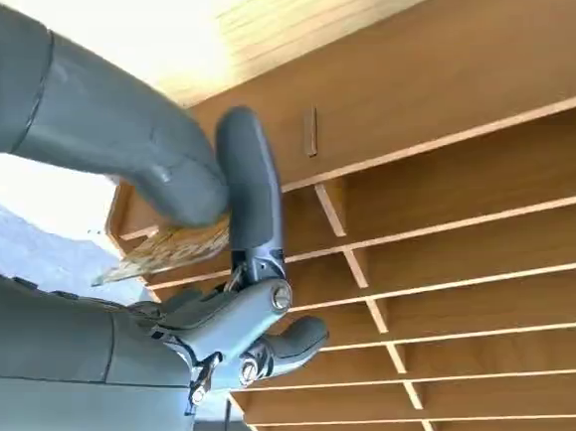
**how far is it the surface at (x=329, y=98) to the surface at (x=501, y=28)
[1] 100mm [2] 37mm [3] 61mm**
3

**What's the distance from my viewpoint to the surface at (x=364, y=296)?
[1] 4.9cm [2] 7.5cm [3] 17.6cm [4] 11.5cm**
3

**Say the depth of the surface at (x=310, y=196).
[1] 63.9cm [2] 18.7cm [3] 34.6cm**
2

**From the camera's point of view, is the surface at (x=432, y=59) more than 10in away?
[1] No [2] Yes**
1

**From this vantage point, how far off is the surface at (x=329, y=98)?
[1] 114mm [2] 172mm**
2

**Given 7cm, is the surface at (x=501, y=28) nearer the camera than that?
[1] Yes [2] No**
2

